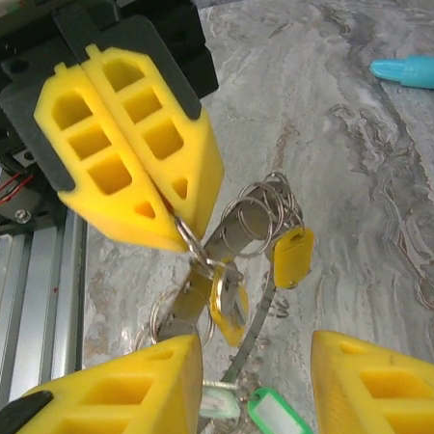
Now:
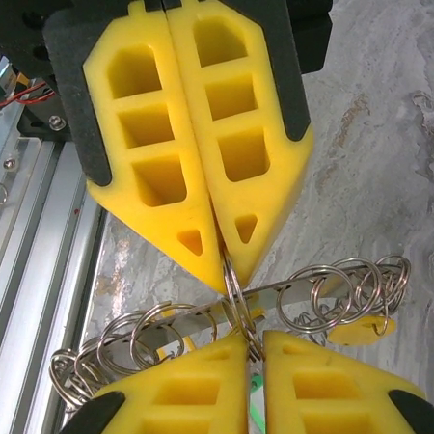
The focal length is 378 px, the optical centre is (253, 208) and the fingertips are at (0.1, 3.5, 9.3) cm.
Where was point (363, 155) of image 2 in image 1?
[302, 170]
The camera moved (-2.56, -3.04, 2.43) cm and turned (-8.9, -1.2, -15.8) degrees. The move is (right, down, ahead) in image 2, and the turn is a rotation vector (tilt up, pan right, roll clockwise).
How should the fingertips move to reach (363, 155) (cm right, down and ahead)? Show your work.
Same point in image 1: (302, 170)
Lens distortion: small
Corrected for the turn = (302, 170) rotated by (8.9, 1.2, 15.8) degrees = (328, 126)
Shift in x = 328 - 363 = -35 px
Pixels from centre = 328 - 253 = 75 px
Depth = (focal length * move right - pixels from centre * move ahead) / shift = (378 * (-2.56) - 75 * 2.43) / (-35) = (-967.68 - 182.25) / (-35) = -1149.93 / (-35) = 32.9 cm
Right of the camera = (x - centre x) * depth / focal length = (363 - 253) * 32.9 / 378 = 9.6 cm
Down from the camera = (y - centre y) * depth / focal length = (155 - 208) * 32.9 / 378 = -4.6 cm
Offset = (right, down, depth) - fingertips = (9.6, -4.6, 32.9) - (0.1, 3.5, 9.3) = (9.5, -8.1, 23.6) cm
Between the fingers? no
